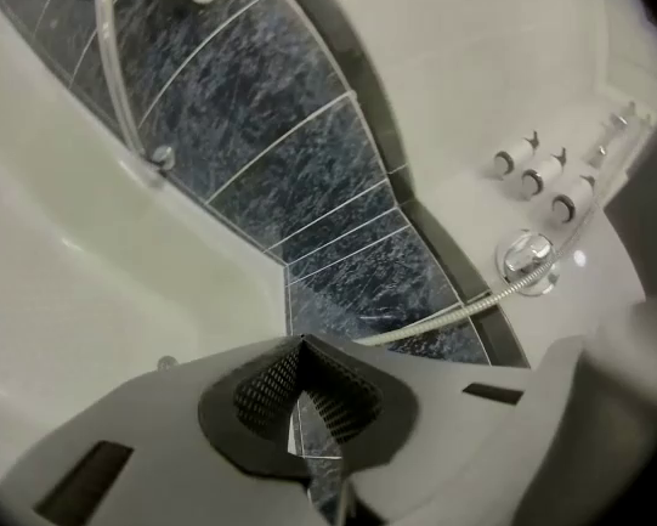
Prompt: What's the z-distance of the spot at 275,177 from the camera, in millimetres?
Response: 367 mm

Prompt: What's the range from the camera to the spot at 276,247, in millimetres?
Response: 543 mm

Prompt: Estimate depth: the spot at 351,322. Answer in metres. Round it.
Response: 0.42 m

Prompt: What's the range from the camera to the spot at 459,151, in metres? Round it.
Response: 0.39 m

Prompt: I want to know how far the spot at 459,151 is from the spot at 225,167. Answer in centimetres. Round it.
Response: 59 cm

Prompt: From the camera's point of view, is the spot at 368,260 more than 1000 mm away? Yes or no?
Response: no

